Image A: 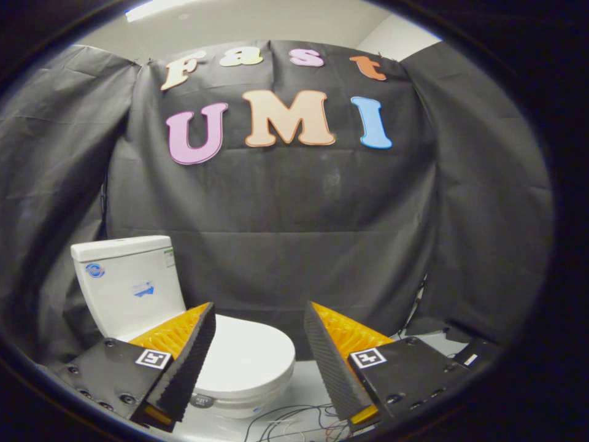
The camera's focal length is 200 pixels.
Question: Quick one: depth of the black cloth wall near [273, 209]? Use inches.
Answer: Seen from the camera, the black cloth wall near [273, 209] lies at a depth of 29.4 in.

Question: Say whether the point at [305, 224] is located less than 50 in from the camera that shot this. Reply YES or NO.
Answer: YES

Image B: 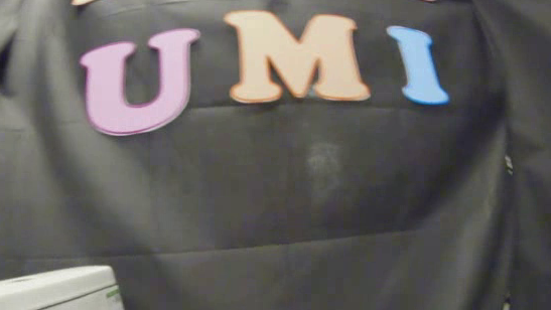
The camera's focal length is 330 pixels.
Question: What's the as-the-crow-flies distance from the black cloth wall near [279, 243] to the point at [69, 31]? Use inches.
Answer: The 3D distance between the black cloth wall near [279, 243] and the point at [69, 31] comes to 36.4 in.

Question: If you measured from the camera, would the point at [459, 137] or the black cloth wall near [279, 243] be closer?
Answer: Measured from the camera, the closer of the point at [459, 137] and the black cloth wall near [279, 243] is the black cloth wall near [279, 243].

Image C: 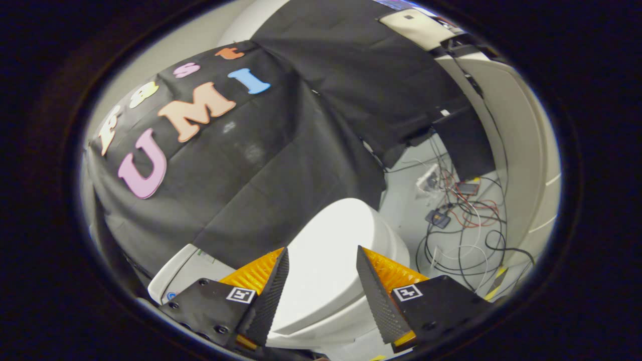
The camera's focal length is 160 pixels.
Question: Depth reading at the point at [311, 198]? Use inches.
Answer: The range from the camera to the point at [311, 198] is 33.8 in.

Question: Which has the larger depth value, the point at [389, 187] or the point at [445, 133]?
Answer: Between the point at [389, 187] and the point at [445, 133], the one lying at greater depth is the point at [389, 187].

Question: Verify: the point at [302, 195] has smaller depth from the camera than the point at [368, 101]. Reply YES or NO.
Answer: YES

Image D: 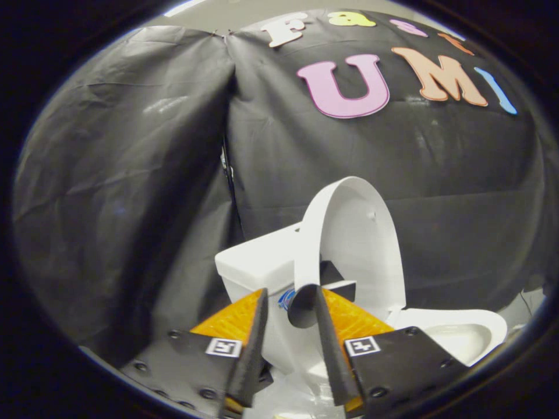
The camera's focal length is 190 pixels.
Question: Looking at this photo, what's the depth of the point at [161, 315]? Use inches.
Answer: The camera is separated from the point at [161, 315] by 15.1 in.

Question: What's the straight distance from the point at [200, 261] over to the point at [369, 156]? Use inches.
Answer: The Euclidean distance from the point at [200, 261] to the point at [369, 156] measures 25.5 in.

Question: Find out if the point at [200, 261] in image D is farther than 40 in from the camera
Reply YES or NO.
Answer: NO

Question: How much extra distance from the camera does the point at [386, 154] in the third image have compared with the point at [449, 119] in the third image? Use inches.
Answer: The distance from the camera to the point at [386, 154] in the third image minus the distance to the point at [449, 119] in the third image comes out to 31.6 in.

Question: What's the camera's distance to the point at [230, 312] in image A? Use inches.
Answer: Looking through the camera, the point at [230, 312] in image A is about 30.2 in away.

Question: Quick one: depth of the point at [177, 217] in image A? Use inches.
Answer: The z-distance from the camera to the point at [177, 217] in image A is 28.6 in.

